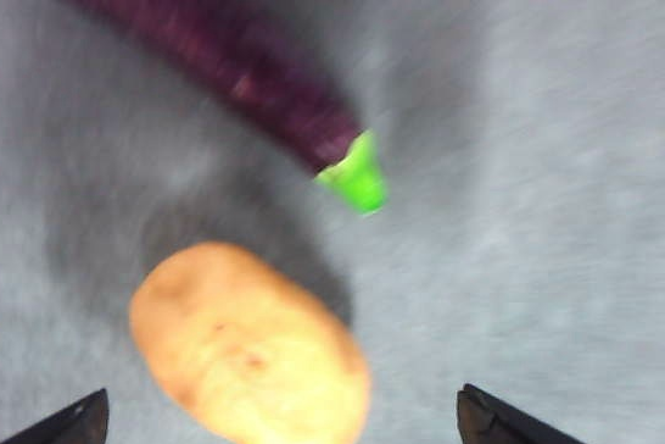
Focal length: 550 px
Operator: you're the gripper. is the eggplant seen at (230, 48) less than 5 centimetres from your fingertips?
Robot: Nope
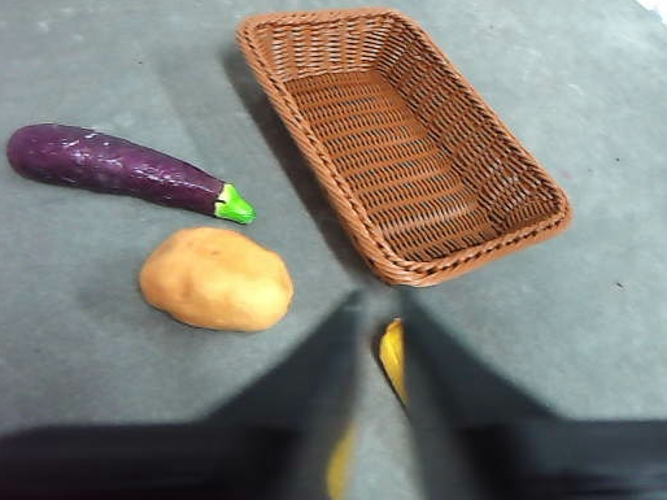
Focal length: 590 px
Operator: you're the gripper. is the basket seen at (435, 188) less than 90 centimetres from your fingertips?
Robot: Yep
